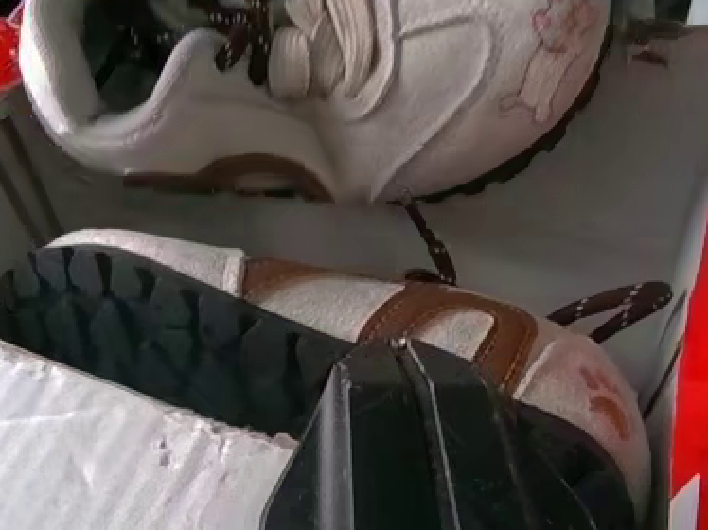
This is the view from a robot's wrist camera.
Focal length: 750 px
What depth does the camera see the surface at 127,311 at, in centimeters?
Estimated at 13.9 cm.
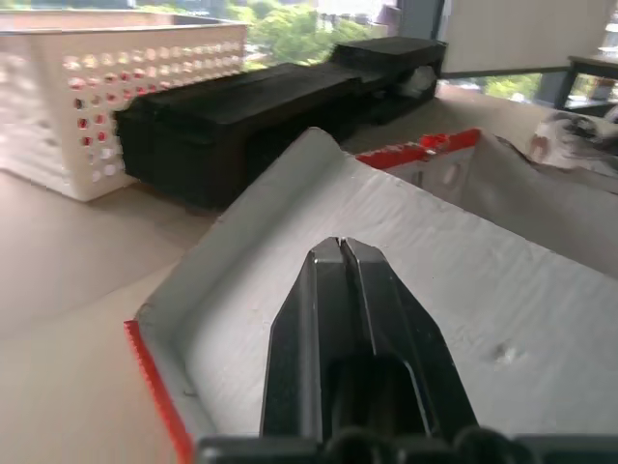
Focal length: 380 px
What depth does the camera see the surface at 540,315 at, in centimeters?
Estimated at 13.3 cm.
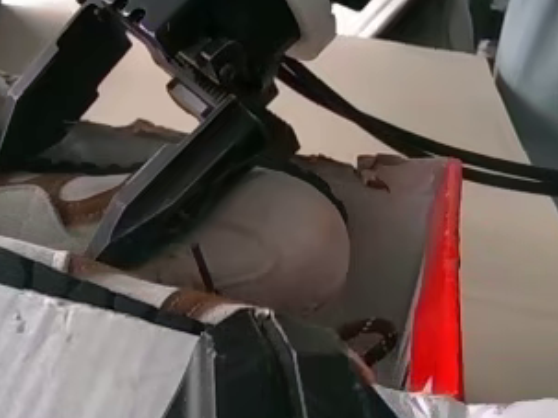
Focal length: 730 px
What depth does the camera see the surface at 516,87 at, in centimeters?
Estimated at 73.6 cm.
